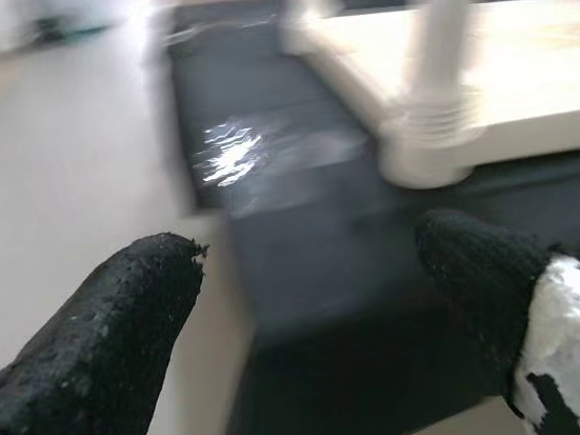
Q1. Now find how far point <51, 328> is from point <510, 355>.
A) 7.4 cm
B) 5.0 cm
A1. A) 7.4 cm

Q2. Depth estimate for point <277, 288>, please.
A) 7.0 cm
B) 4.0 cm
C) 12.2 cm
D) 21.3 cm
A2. D) 21.3 cm

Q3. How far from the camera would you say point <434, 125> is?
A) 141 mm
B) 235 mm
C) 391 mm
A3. B) 235 mm

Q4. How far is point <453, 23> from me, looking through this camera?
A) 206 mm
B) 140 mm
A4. A) 206 mm

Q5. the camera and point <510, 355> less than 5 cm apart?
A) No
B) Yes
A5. A) No

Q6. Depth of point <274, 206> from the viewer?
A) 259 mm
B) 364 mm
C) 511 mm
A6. A) 259 mm

